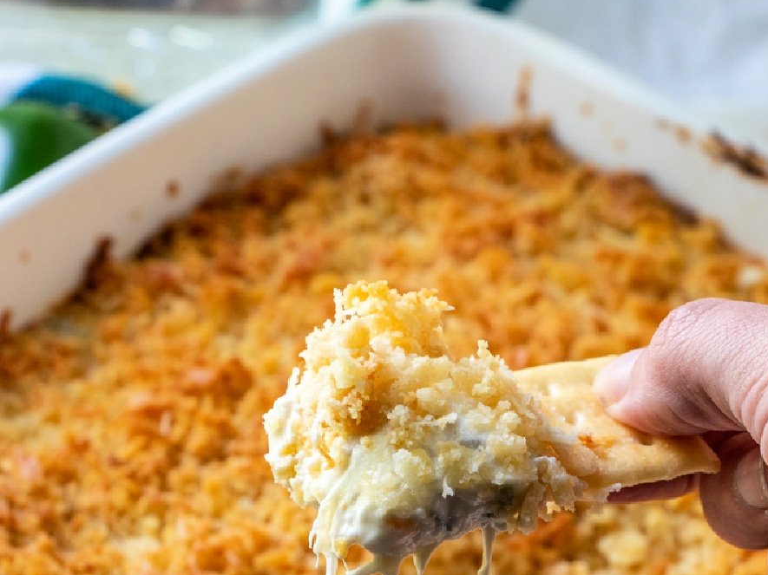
> What's the camera's distance to the dip scoop on cracker seen at (443, 438)?
Options: 21.9 centimetres | 37.6 centimetres
37.6 centimetres
> How far back from the lens is the spot at (116, 467)?
Options: 48.5 centimetres | 100.8 centimetres | 69.9 centimetres | 33.6 centimetres
48.5 centimetres
> Checking: how far is the dip scoop on cracker seen at (443, 438) from the spot at (658, 421)?
Options: 4.9 centimetres | 1.1 centimetres | 2.4 centimetres | 10.1 centimetres
4.9 centimetres
> depth of the spot at (658, 421)
Options: 40.5 centimetres | 64.3 centimetres | 25.5 centimetres
40.5 centimetres
> The spot at (85, 208) — depth?
Options: 53.1 centimetres | 77.2 centimetres
53.1 centimetres
> how far away is the spot at (262, 521) from the camera in this shot
Options: 48.0 centimetres | 27.5 centimetres
48.0 centimetres
> From the spot at (262, 521), how far is the spot at (85, 208)?
Options: 16.2 centimetres | 9.9 centimetres
9.9 centimetres
